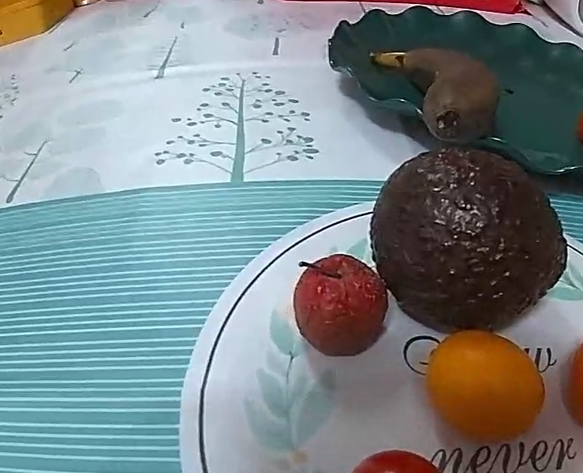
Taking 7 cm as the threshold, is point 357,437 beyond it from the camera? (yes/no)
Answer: Yes
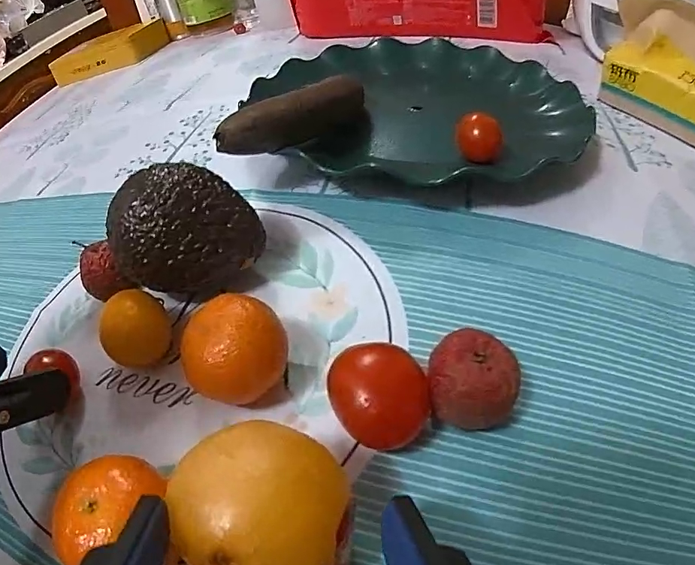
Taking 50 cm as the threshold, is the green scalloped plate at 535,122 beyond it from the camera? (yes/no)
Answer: No
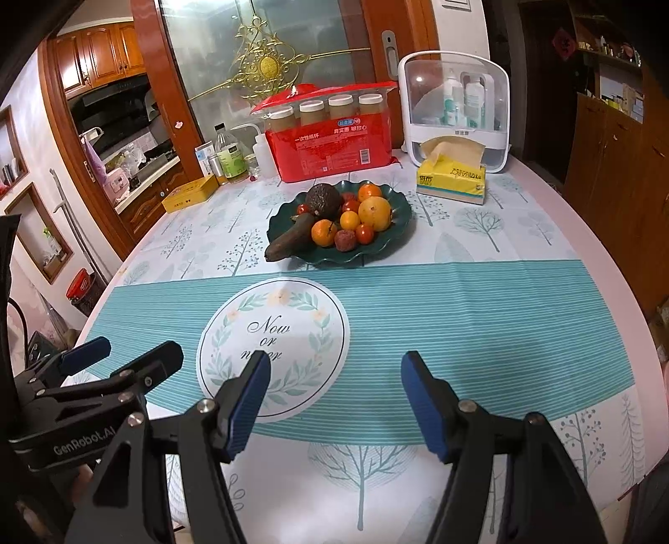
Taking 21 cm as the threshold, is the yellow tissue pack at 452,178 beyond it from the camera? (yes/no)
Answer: Yes
